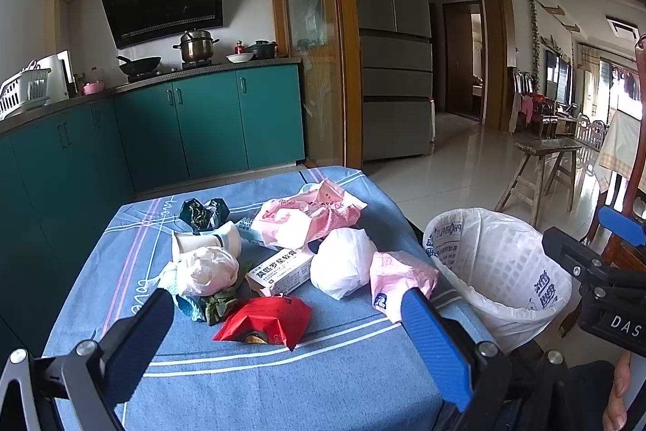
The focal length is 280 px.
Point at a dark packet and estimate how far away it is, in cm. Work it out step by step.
Position in the image: (202, 213)
Edge pixels: (178, 215), (229, 214)
Apparent span = √((229 − 178)² + (215 − 214)²) = 51 px
Physical span ≈ 8.4 cm
Distance = focal length × physical span / apparent span = 280 × 8.4 / 51 = 46.1 cm
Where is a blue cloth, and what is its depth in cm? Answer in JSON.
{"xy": [252, 397], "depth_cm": 20.3}
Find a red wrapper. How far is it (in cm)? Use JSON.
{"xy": [266, 322], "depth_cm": 24.2}
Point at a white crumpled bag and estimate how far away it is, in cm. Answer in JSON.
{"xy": [343, 268], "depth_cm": 27.0}
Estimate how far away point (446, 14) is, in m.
3.244
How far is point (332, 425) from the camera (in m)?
0.174
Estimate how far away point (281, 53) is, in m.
2.019
